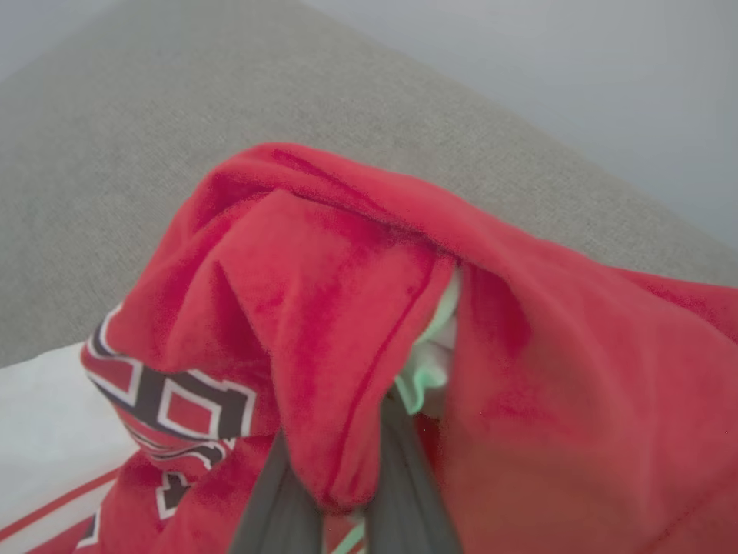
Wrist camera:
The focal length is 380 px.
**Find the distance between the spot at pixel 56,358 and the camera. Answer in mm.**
180 mm.

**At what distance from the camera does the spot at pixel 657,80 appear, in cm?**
28.6 cm.

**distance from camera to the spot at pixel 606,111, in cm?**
30.3 cm.

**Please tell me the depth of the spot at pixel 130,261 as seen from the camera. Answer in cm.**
21.5 cm.

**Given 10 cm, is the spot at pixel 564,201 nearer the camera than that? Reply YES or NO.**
NO.

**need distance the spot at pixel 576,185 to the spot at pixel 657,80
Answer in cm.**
12.8 cm.

